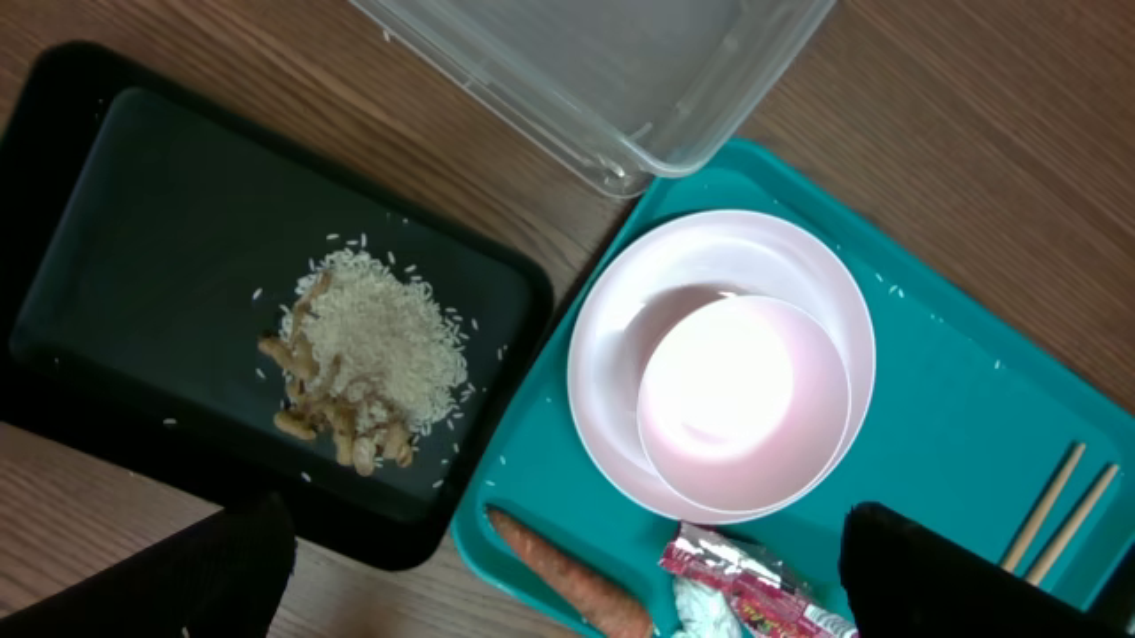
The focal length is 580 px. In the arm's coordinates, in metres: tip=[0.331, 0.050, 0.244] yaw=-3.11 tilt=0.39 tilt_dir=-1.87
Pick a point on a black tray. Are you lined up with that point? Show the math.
Black tray: at (190, 206)
Spot straight below the gripper: (513, 338)
Gap right in the image ≈ -0.178 m
Gap up in the image ≈ 0.074 m
Image right, in the arm's axes = (cos(yaw), sin(yaw)) = (cos(-3.11), sin(-3.11)) = (-1.000, -0.032)
Image up, in the arm's axes = (-sin(yaw), cos(yaw)) = (0.032, -1.000)
Move = gap right * image right + gap up * image up = -0.178 * (-1.000, -0.032) + 0.074 * (0.032, -1.000) = (0.180, -0.068) m
Goal = tip + move = (0.331, 0.050) + (0.180, -0.068) = (0.511, -0.018) m
Distance to move = sqrt(0.180^2 + (-0.068)^2) = 0.192 m
Lined up (within 0.02 m)? 0.192 >= 0.02, so no
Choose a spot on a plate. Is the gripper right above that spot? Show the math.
Plate: at (722, 254)
Spot straight below the gripper: (513, 338)
Gap right in the image ≈ 0.122 m
Gap up in the image ≈ 0.050 m
Image right, in the arm's axes = (cos(yaw), sin(yaw)) = (cos(-3.11), sin(-3.11)) = (-1.000, -0.032)
Image up, in the arm's axes = (-sin(yaw), cos(yaw)) = (0.032, -1.000)
Move = gap right * image right + gap up * image up = 0.122 * (-1.000, -0.032) + 0.050 * (0.032, -1.000) = (-0.120, -0.054) m
Goal = tip + move = (0.331, 0.050) + (-0.120, -0.054) = (0.211, -0.004) m
Distance to move = sqrt((-0.120)^2 + (-0.054)^2) = 0.132 m
Lined up (within 0.02 m)? 0.132 >= 0.02, so no
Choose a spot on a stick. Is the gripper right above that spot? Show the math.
Stick: at (1025, 534)
Spot straight below the gripper: (513, 338)
Gap right in the image ≈ 0.350 m
Gap up in the image ≈ -0.138 m
Image right, in the arm's axes = (cos(yaw), sin(yaw)) = (cos(-3.11), sin(-3.11)) = (-1.000, -0.032)
Image up, in the arm's axes = (-sin(yaw), cos(yaw)) = (0.032, -1.000)
Move = gap right * image right + gap up * image up = 0.350 * (-1.000, -0.032) + (-0.138) * (0.032, -1.000) = (-0.354, 0.127) m
Goal = tip + move = (0.331, 0.050) + (-0.354, 0.127) = (-0.023, 0.177) m
Distance to move = sqrt((-0.354)^2 + 0.127^2) = 0.376 m
Lined up (within 0.02 m)? 0.376 >= 0.02, so no
